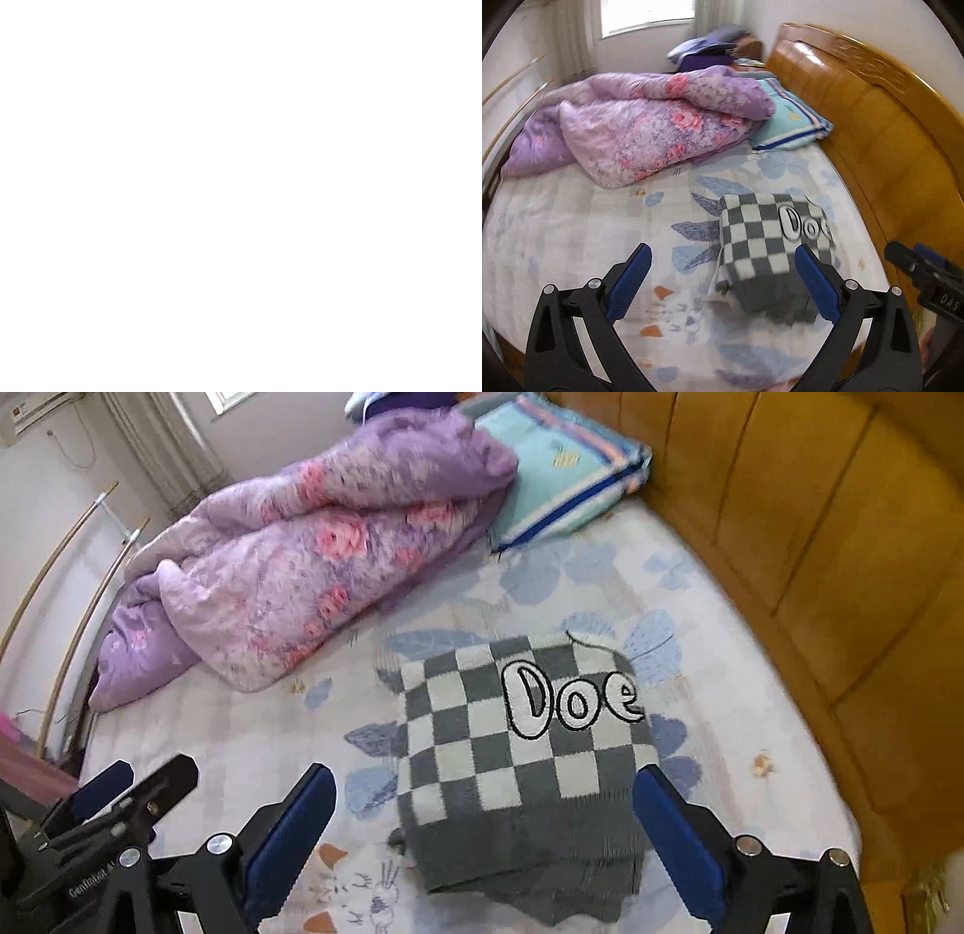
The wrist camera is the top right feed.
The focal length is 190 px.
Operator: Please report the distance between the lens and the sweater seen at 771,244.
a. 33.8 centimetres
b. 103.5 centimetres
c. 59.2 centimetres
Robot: a
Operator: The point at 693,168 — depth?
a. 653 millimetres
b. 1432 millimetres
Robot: a
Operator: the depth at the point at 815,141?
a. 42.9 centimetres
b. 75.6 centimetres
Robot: b
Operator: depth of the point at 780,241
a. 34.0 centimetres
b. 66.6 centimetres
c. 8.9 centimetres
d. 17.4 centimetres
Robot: a
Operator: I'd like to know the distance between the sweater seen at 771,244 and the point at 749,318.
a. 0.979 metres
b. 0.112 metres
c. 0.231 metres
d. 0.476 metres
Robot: c
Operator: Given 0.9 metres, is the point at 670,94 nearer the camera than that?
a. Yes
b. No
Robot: a
